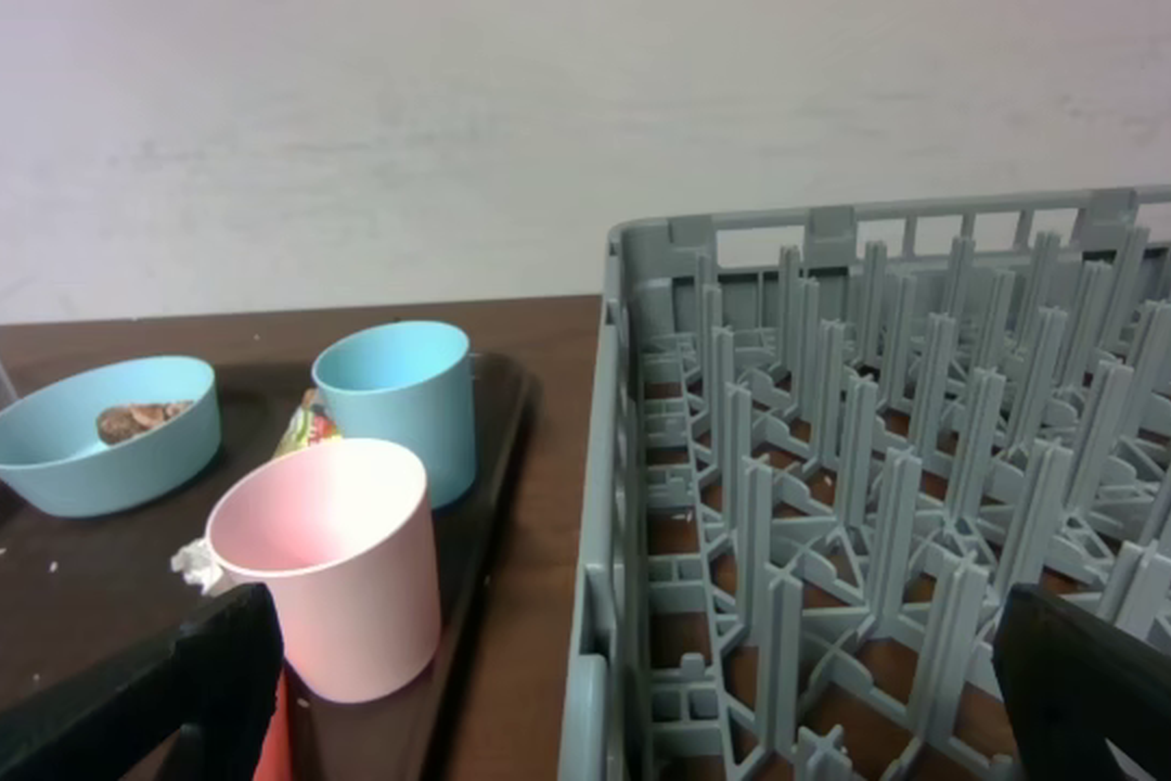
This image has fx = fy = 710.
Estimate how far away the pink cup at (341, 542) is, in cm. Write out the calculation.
Physical size ~ 9.9 cm
Edge pixels: (282, 459), (426, 662)
Size in pixels = sqrt((426 - 282)**2 + (662 - 459)**2) = 249 px
Depth = focal length * physical size / size in pixels = 710 * 9.9 / 249 = 28.2 cm
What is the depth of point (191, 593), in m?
0.334
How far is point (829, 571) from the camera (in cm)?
29.9
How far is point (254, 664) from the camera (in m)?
0.088
